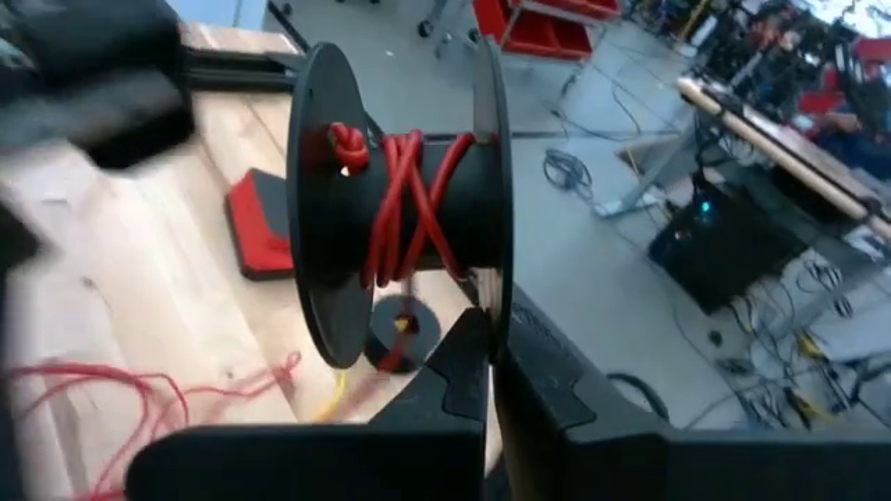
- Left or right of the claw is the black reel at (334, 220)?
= left
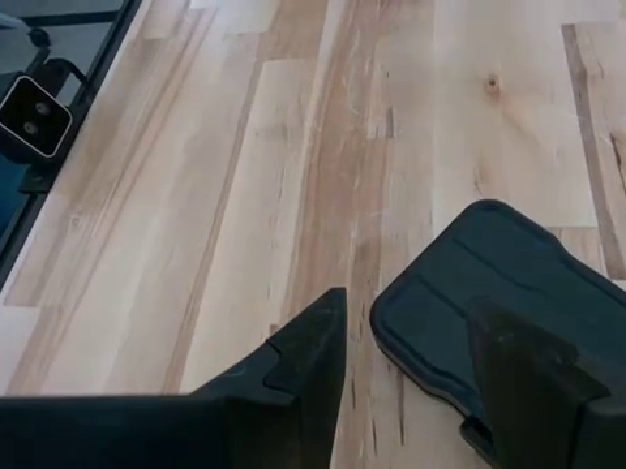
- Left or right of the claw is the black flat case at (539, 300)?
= right
